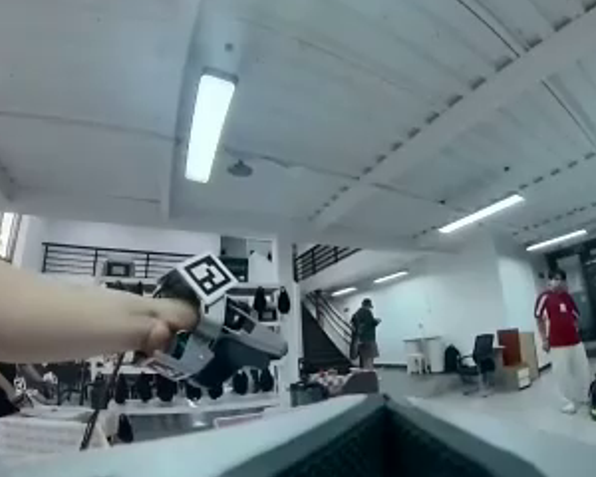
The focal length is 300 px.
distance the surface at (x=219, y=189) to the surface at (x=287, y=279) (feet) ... 5
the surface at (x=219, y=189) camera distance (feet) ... 11
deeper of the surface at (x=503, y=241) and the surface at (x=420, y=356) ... surface at (x=420, y=356)
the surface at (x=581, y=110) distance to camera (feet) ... 6
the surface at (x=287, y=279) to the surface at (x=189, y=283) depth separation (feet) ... 12
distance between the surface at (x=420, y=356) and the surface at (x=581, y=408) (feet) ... 11
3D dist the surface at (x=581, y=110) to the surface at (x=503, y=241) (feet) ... 10
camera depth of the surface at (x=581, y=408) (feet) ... 7
